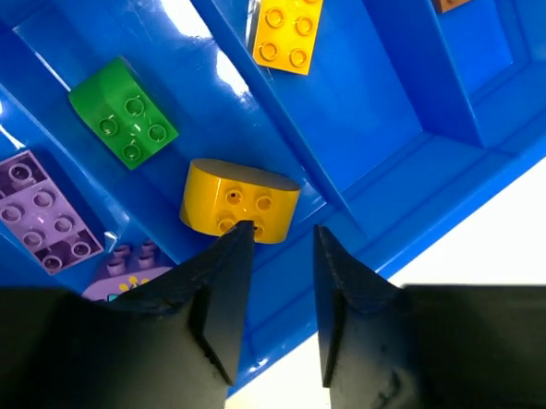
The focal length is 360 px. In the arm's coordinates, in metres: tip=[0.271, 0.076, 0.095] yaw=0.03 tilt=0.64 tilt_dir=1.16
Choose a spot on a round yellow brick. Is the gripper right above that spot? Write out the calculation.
Round yellow brick: at (240, 201)
Where the gripper would land: (260, 200)
Gap right in the image ≈ -0.010 m
Gap up in the image ≈ 0.000 m
Image right, in the arm's axes = (cos(yaw), sin(yaw)) = (cos(0.03), sin(0.03)) = (1.000, 0.030)
Image up, in the arm's axes = (-sin(yaw), cos(yaw)) = (-0.030, 1.000)
Move = gap right × image right + gap up × image up = -0.010 × (1.000, 0.030) + 0.000 × (-0.030, 1.000) = (-0.010, 0.000) m
New position = tip + move = (0.271, 0.076) + (-0.010, 0.000) = (0.261, 0.076) m
Distance to move = √((-0.010)² + 0.000²) = 0.010 m
Lined up (within 0.02 m)? 0.010 < 0.02, so yes
